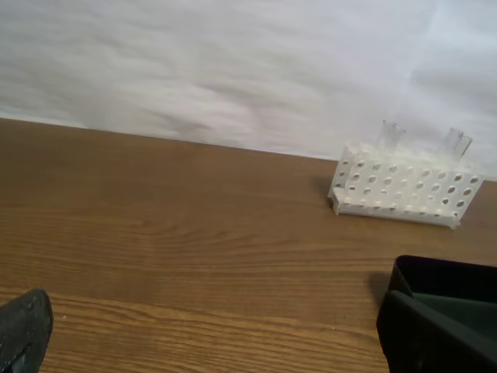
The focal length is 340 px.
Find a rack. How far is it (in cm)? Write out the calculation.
Location: (406, 185)
Edge pixels: (337, 164), (482, 182)
Apparent size = √((482 - 337)² + (182 - 164)²) = 146 px
Real size ≈ 18.6 cm
Distance from the camera = focal length · real size / apparent size = 340 · 18.6 / 146 = 43.3 cm
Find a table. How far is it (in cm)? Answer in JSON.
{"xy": [188, 228], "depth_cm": 40.9}
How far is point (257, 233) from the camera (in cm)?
41.6
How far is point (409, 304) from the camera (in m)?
0.09
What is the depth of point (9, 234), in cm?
36.3
